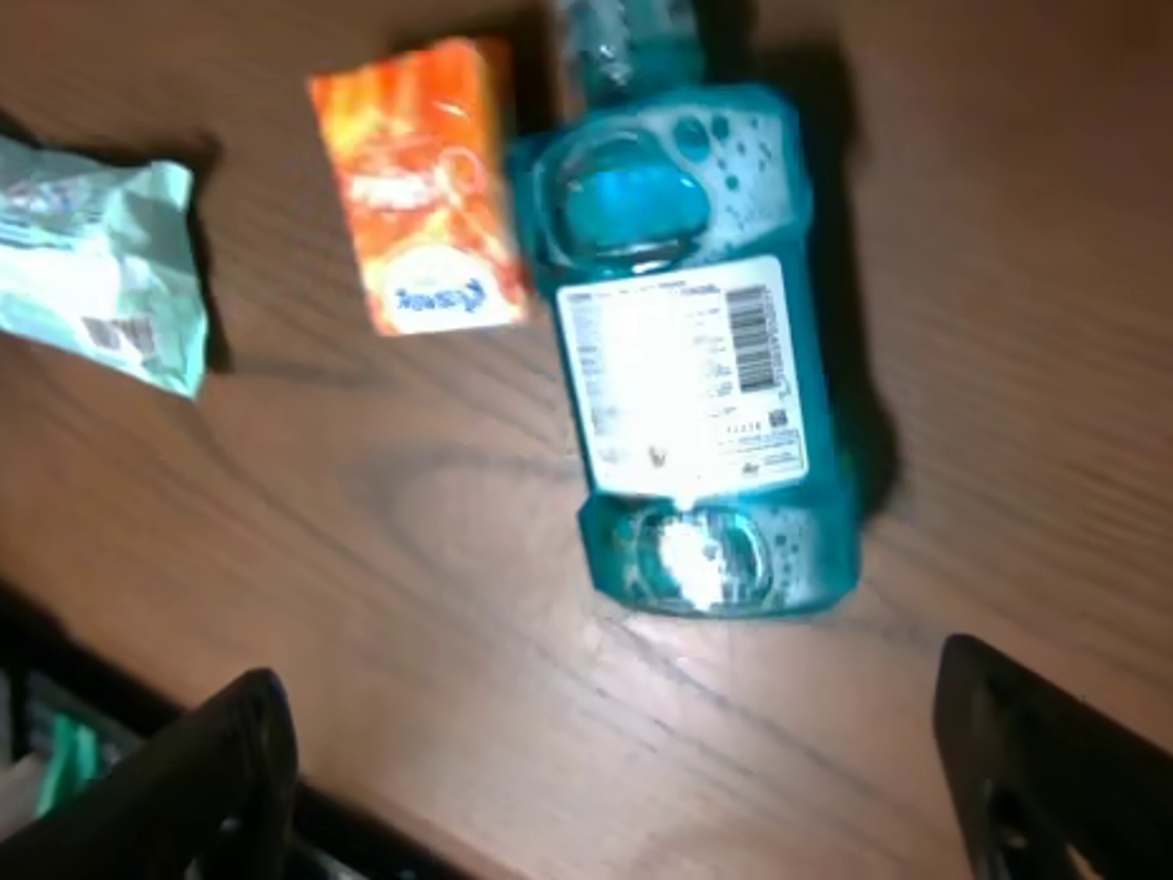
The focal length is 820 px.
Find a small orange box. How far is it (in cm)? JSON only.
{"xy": [415, 183], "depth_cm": 21.4}
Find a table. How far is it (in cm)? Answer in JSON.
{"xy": [1103, 274], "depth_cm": 19.0}
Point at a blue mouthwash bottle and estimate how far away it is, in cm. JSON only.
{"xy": [686, 378], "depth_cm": 19.5}
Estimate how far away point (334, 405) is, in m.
0.288
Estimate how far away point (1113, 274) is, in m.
0.189
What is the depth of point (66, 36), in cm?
27.8
